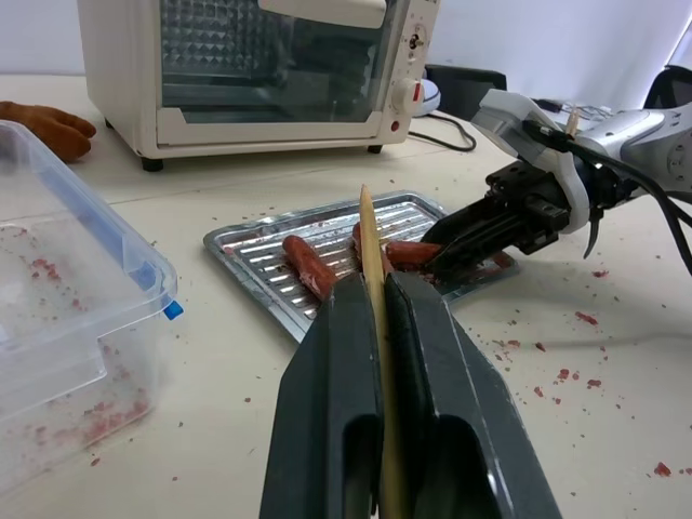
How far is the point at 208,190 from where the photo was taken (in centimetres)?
37.1

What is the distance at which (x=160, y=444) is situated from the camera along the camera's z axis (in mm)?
167

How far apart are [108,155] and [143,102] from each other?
0.086 meters

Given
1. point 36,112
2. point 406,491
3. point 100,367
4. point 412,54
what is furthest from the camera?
point 412,54

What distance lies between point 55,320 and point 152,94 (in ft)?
0.683

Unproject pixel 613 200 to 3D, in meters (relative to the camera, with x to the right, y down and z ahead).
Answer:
(0.195, -0.045, 0.308)

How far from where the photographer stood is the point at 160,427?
173mm

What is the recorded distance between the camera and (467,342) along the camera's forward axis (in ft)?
0.233

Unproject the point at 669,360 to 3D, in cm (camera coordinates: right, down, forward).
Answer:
(22.0, 6.7, 28.6)

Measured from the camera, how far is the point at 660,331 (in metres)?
0.316

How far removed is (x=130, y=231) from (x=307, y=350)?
0.437ft

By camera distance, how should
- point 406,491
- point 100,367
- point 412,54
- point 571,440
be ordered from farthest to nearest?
1. point 412,54
2. point 571,440
3. point 100,367
4. point 406,491

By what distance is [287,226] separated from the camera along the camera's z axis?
0.326 meters

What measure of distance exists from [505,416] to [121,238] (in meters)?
0.162

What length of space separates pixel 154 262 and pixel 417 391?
13.0 cm

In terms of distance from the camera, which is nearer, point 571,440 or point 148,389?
point 148,389

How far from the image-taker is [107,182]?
1.141 ft

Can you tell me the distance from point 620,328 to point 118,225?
0.327 metres

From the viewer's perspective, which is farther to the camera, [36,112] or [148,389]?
[36,112]

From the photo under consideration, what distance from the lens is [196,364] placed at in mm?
203

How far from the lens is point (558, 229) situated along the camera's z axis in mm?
290

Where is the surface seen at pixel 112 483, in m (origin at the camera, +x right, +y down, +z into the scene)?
(-0.082, 0.079, 0.151)
